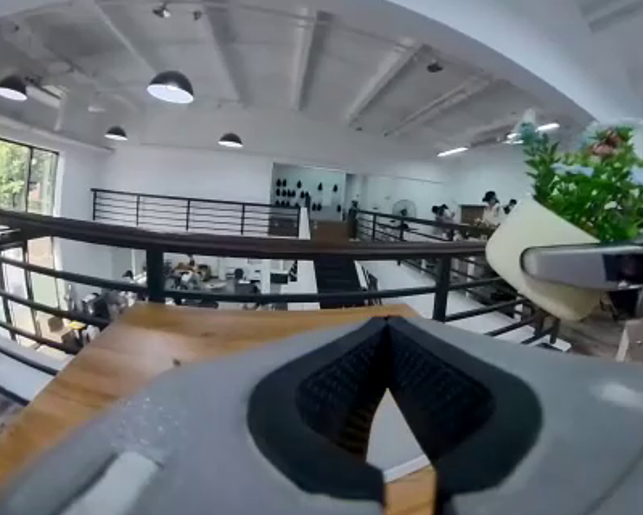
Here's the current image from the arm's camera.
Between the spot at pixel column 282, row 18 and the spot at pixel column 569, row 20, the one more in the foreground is the spot at pixel column 569, row 20.
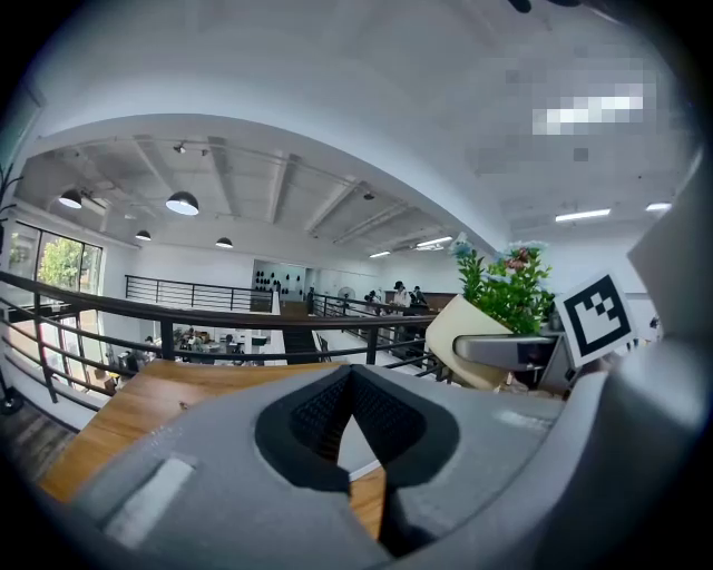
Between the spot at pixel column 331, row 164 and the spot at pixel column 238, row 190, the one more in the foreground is the spot at pixel column 331, row 164.
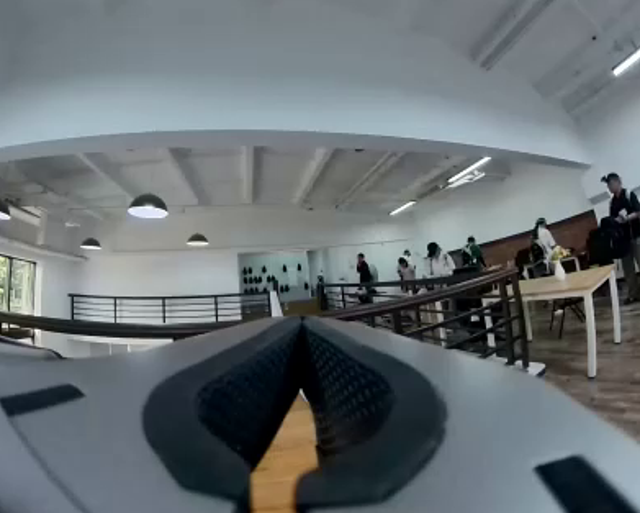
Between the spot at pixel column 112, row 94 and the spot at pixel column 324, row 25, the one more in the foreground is the spot at pixel column 112, row 94.
